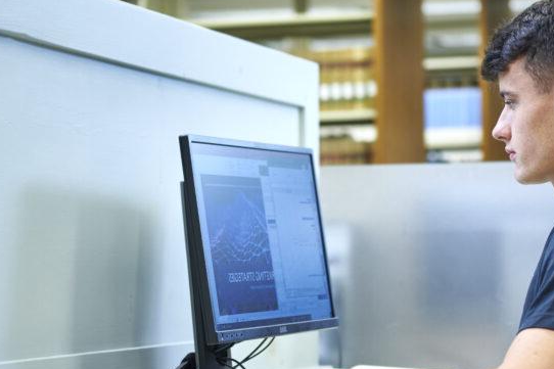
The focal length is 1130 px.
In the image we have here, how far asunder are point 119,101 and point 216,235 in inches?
10.6

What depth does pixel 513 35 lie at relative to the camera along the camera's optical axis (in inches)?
64.7

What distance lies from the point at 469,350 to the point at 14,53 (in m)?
1.16

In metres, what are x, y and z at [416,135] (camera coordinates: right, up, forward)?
(0.67, 0.24, 5.37)

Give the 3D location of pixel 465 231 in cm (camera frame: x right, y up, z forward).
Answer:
(38, -10, 228)

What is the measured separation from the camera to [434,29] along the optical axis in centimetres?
929

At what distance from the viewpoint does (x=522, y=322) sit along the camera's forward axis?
140 cm

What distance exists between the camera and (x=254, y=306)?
1699 millimetres

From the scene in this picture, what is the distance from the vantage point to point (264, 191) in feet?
5.89

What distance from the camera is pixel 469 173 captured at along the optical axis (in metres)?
2.30

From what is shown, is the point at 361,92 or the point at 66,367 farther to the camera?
the point at 361,92

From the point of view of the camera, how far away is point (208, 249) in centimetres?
160

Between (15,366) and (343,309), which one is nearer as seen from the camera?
(15,366)

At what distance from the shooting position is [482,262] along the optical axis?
2260mm

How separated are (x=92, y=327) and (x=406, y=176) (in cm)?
91

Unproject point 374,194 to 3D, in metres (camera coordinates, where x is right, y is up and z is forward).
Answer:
(0.20, -0.02, 2.36)

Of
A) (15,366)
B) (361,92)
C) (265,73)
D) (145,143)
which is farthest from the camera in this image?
(361,92)

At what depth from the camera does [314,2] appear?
8.00m

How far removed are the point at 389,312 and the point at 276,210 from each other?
23.8 inches

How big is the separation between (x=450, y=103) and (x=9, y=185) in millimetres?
5477

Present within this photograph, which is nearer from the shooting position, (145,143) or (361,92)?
(145,143)

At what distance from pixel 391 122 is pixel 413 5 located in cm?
64

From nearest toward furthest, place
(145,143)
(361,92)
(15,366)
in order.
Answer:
(15,366) → (145,143) → (361,92)
